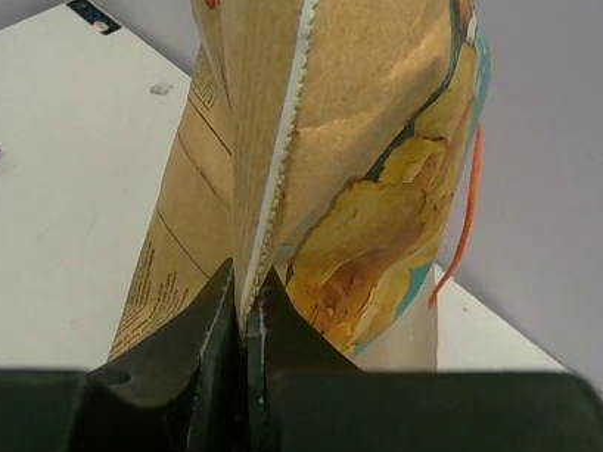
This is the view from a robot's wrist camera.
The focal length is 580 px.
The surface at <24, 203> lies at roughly 27 in from the camera.
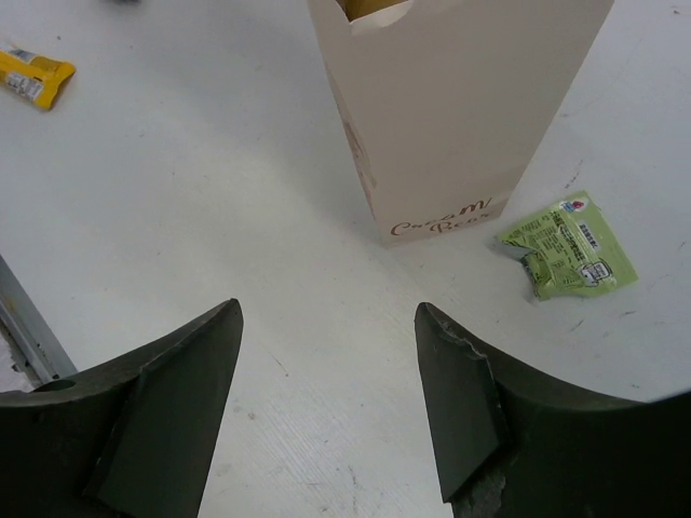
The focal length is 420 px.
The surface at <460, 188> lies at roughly 12 in from the camera.
